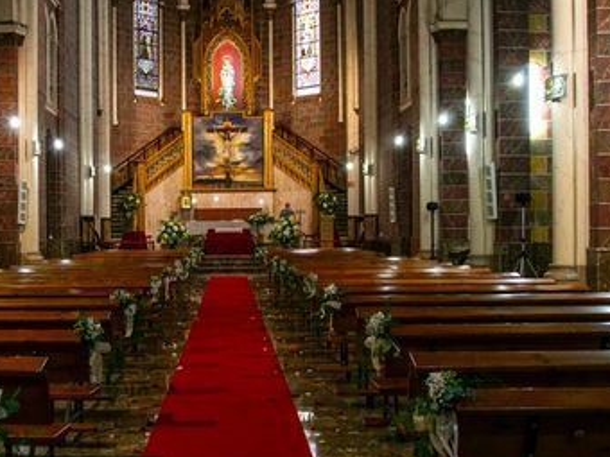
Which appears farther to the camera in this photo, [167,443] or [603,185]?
[603,185]

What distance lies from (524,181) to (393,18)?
1247 cm

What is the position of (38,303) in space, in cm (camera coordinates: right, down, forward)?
(-245, 69, 813)

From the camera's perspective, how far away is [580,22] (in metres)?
12.0

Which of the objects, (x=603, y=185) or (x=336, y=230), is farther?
(x=336, y=230)

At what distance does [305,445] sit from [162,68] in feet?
120

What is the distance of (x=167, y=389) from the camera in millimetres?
8581

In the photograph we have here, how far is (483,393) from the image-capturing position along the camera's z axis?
3.81m

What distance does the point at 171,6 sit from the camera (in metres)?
41.6

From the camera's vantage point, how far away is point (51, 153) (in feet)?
81.6

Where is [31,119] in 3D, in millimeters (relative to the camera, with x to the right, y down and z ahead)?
(-6325, -2539, 20561)

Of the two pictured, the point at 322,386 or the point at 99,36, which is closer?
the point at 322,386

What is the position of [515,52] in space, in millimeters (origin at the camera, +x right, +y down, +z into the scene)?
(3688, -3094, 16500)

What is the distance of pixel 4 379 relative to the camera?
461 cm

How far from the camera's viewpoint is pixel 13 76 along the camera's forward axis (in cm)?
2012

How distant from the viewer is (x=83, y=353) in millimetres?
6052

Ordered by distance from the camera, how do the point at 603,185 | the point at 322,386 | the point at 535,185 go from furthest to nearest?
the point at 535,185 → the point at 603,185 → the point at 322,386

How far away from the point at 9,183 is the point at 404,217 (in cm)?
1130

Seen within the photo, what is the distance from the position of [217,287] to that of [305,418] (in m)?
15.0

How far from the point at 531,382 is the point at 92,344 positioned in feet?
9.35

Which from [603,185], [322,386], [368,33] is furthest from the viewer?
[368,33]

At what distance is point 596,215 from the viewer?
11.3 meters

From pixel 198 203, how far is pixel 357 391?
1085 inches
